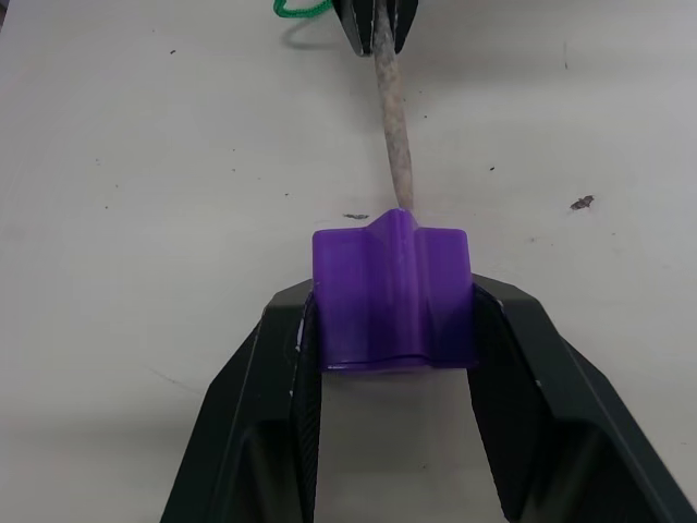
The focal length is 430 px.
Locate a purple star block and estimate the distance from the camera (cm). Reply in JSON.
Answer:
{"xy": [392, 300], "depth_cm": 7.7}

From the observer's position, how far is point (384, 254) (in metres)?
0.081

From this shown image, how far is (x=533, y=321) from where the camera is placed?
7.0 centimetres

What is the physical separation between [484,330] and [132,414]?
0.075 meters

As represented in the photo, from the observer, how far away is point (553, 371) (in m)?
0.062

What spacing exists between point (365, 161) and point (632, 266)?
7.3 centimetres

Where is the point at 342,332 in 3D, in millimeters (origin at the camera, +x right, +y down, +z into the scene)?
(-1, 14, 80)

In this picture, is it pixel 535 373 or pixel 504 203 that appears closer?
pixel 535 373

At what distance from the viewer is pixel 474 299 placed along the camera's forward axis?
8.2 centimetres

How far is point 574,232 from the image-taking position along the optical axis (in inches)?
4.28

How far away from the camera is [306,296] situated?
82 mm

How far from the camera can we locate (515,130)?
4.65 inches

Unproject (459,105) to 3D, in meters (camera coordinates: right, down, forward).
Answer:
(0.031, -0.043, 0.119)

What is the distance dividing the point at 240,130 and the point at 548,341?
9.2cm

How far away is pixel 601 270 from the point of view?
106mm

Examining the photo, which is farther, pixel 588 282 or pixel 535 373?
pixel 588 282

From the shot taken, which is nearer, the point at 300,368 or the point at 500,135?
the point at 300,368

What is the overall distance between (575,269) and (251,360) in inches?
3.26
